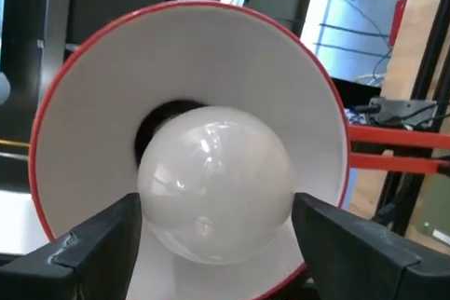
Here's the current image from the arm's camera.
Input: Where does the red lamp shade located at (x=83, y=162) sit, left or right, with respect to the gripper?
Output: left
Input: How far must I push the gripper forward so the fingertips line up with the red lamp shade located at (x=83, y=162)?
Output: approx. 4.7 centimeters
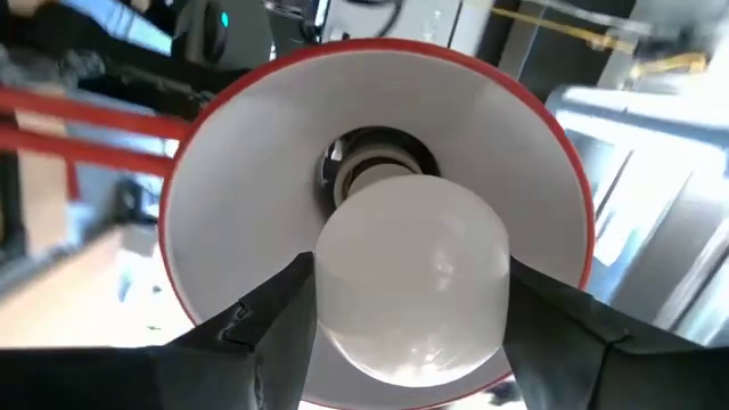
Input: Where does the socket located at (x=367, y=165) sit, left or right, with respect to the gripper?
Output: left
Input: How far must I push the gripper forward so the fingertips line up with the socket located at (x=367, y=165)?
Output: approx. 3.7 centimeters
